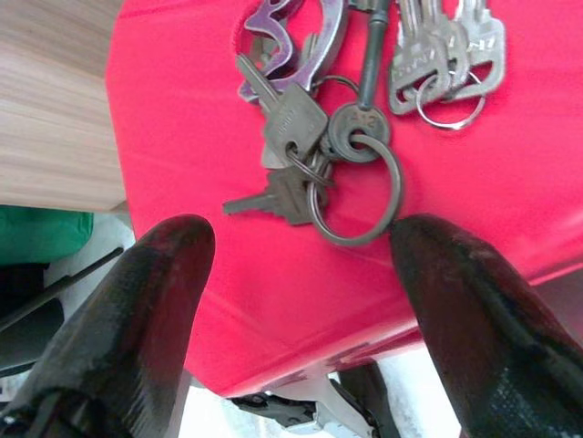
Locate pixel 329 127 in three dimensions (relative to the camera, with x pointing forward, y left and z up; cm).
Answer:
(10.9, -1.2, 2.5)

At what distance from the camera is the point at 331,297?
0.118 m

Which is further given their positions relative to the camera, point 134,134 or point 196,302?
point 134,134

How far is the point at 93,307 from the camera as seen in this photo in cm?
5.9

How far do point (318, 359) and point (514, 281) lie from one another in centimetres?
8.0

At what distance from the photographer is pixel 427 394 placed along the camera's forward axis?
1.723ft

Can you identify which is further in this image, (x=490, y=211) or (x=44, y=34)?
(x=44, y=34)

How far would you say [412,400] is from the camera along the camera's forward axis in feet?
1.765

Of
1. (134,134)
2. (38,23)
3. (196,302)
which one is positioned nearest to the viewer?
(196,302)

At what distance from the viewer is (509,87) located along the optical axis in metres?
0.092

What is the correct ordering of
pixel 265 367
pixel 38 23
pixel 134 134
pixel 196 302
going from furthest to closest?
1. pixel 38 23
2. pixel 134 134
3. pixel 265 367
4. pixel 196 302

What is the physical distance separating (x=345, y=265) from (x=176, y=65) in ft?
0.486

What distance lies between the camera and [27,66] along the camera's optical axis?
45.0 cm

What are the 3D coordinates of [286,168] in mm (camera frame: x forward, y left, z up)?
(120, 1, 15)

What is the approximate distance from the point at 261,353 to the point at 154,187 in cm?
11.1

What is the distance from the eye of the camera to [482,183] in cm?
9.4

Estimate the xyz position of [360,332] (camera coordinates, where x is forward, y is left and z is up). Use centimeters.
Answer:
(11.3, -2.2, -3.6)

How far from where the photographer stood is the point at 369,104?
106 millimetres

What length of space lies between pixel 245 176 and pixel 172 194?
5.6cm

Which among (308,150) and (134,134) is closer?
(308,150)

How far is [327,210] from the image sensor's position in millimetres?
120

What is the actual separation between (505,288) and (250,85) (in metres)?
0.117

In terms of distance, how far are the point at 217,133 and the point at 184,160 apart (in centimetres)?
2.7
